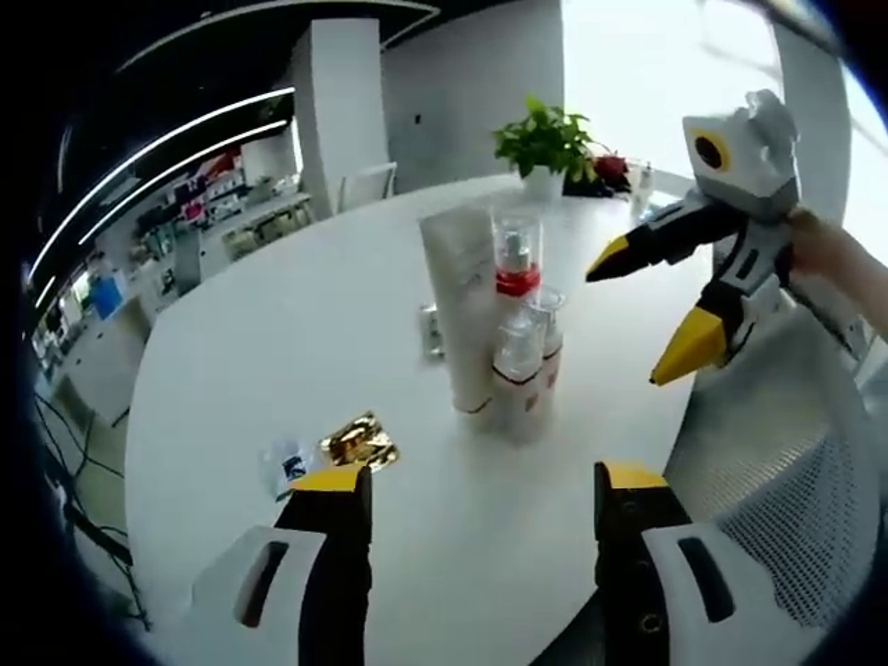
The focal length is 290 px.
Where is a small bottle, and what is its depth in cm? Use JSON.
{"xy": [519, 350], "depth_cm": 17.8}
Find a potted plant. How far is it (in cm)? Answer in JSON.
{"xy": [544, 144], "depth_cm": 75.6}
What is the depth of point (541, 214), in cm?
76.8
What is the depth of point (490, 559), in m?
0.165
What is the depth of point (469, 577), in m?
0.155
